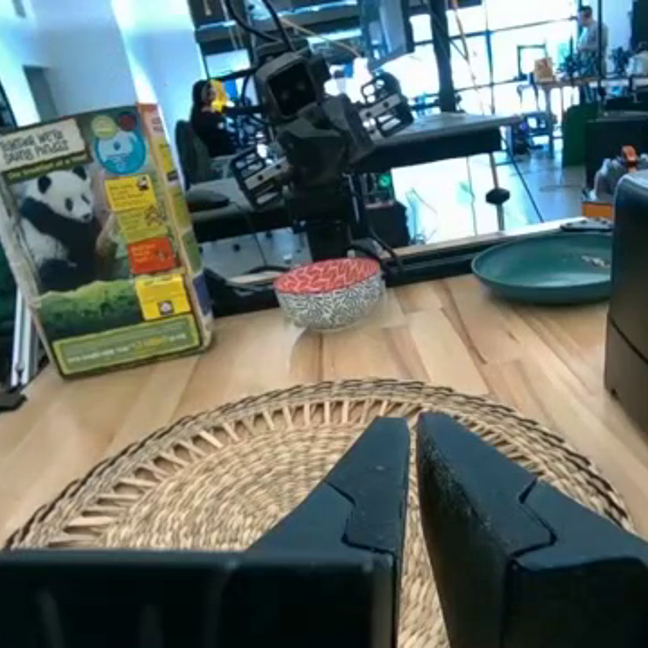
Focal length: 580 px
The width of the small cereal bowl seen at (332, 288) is 11.8 cm.
